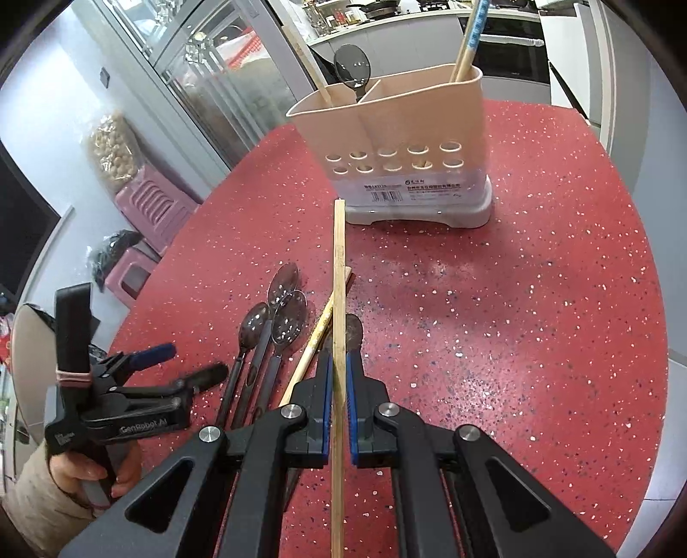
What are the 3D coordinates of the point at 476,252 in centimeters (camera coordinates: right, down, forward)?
(11.7, -3.4, 19.8)

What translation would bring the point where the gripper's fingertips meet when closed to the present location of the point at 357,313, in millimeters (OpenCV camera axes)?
(15, -21, 85)

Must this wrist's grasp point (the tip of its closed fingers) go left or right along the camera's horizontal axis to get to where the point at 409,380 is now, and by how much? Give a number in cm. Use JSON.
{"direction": "right", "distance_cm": 4.8}

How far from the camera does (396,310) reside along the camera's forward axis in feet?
0.661

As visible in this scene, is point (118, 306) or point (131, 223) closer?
point (131, 223)

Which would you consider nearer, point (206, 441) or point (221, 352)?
point (206, 441)

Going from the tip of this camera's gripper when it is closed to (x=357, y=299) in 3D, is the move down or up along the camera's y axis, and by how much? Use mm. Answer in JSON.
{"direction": "up", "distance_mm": 32}

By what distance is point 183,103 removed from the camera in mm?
749

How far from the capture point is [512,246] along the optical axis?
0.612ft

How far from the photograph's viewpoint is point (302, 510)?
140 mm

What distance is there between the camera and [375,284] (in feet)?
0.728

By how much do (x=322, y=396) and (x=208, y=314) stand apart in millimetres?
255

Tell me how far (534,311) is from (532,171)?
0.184 m

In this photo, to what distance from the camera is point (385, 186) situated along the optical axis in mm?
211

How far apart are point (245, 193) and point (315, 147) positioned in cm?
28.9

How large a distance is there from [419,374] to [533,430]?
9.1 centimetres

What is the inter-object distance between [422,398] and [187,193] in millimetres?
1666

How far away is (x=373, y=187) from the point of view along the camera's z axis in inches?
8.60

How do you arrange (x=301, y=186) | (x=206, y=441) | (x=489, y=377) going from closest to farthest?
(x=206, y=441) → (x=489, y=377) → (x=301, y=186)

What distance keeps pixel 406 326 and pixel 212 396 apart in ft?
0.629

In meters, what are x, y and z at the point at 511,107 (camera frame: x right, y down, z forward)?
(0.310, -0.331, 0.303)

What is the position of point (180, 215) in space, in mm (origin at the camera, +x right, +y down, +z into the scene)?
(-914, -459, 1311)

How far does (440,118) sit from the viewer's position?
5.42 inches

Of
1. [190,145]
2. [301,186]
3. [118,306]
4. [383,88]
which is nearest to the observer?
[383,88]

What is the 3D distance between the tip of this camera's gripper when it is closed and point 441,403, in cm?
7.9

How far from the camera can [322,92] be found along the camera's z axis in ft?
0.653

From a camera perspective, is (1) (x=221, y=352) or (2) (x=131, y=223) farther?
(2) (x=131, y=223)
